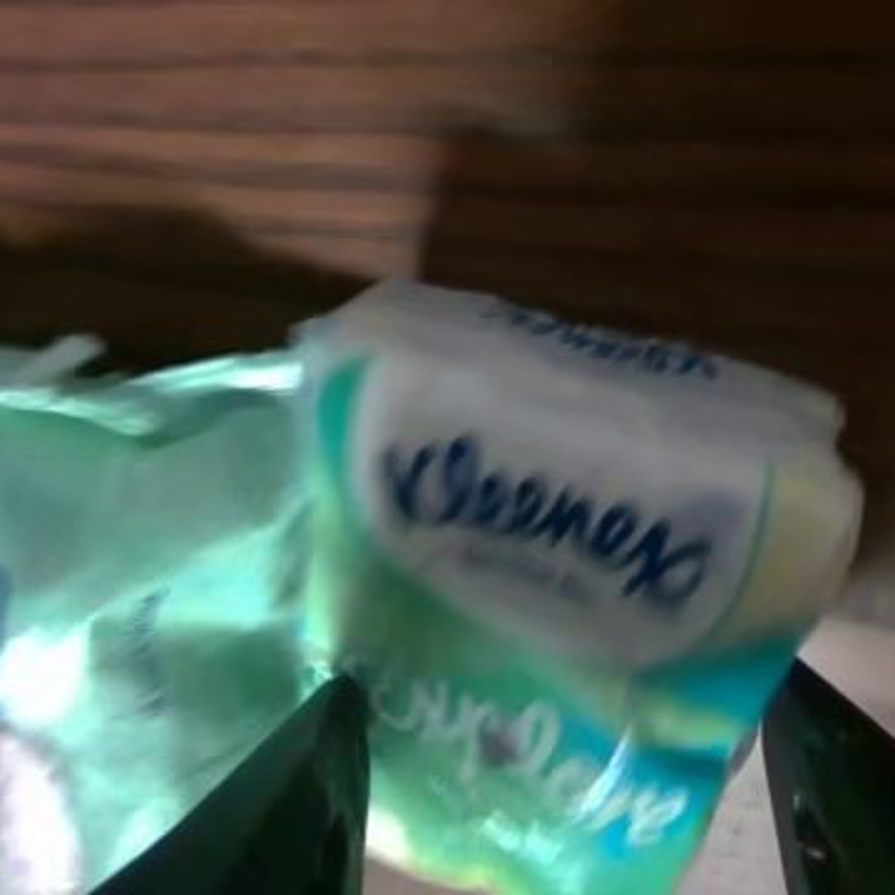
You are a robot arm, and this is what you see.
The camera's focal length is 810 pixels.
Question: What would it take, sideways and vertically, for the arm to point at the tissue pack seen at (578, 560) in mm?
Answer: Right: 3 mm, then up: 30 mm.

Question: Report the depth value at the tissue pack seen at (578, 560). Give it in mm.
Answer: Around 75 mm.

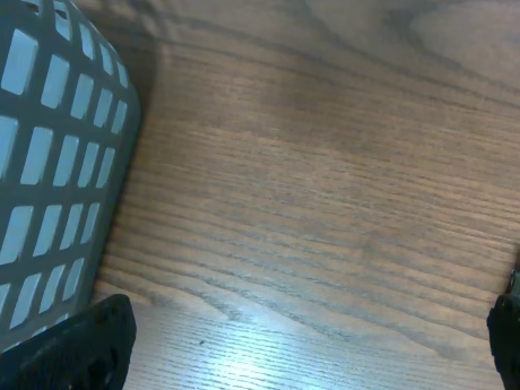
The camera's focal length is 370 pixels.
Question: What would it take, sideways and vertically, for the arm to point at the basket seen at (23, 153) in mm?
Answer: Left: 121 mm, then up: 17 mm.

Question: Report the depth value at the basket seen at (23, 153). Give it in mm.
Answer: Around 155 mm.

